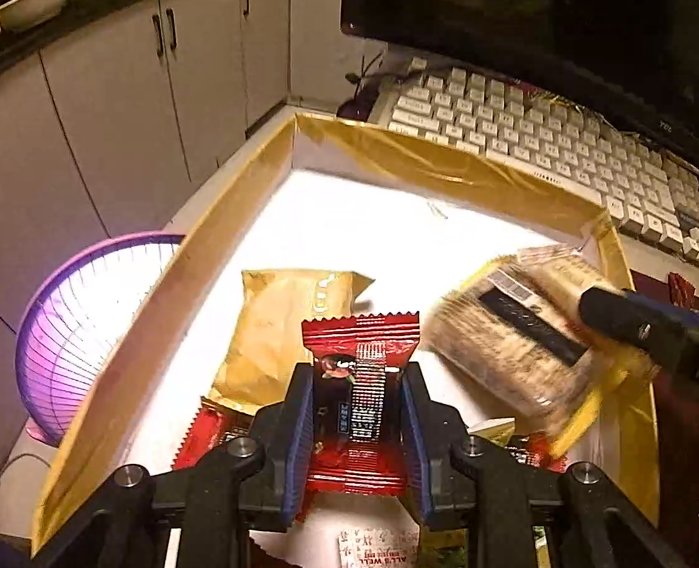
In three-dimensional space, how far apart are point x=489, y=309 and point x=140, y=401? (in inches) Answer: Roughly 6.6 inches.
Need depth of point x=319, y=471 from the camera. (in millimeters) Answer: Roughly 107 millimeters.
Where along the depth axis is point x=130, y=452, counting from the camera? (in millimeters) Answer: Roughly 136 millimeters.
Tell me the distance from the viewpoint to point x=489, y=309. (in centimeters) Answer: Roughly 17.7 centimeters.
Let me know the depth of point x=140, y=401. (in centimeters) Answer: Roughly 14.5 centimeters.
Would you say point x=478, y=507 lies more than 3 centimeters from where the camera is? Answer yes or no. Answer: Yes.
